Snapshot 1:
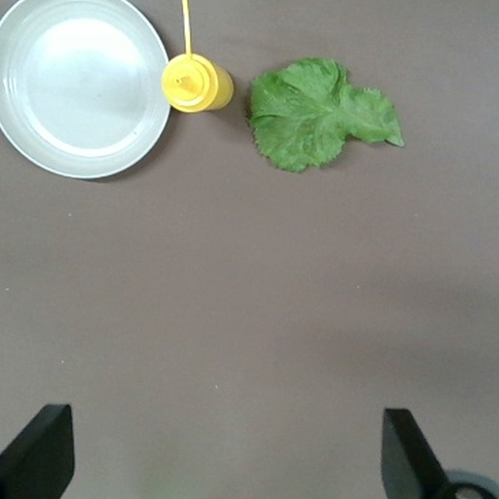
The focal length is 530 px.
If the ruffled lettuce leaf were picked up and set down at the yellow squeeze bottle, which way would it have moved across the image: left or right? left
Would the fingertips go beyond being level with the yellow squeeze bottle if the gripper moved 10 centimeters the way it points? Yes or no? no
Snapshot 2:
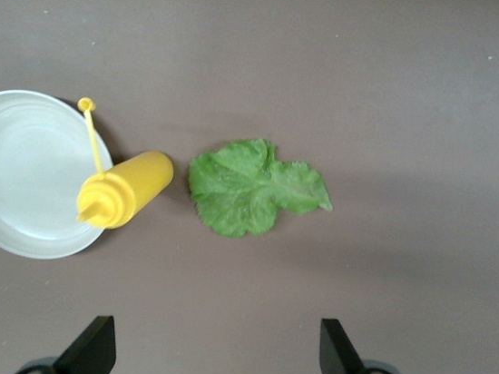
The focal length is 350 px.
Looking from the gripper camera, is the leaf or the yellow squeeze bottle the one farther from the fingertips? leaf
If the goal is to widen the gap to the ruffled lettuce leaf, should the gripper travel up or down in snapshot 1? down
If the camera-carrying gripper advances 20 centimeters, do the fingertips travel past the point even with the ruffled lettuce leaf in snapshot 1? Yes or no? no
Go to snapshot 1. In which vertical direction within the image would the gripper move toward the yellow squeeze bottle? up
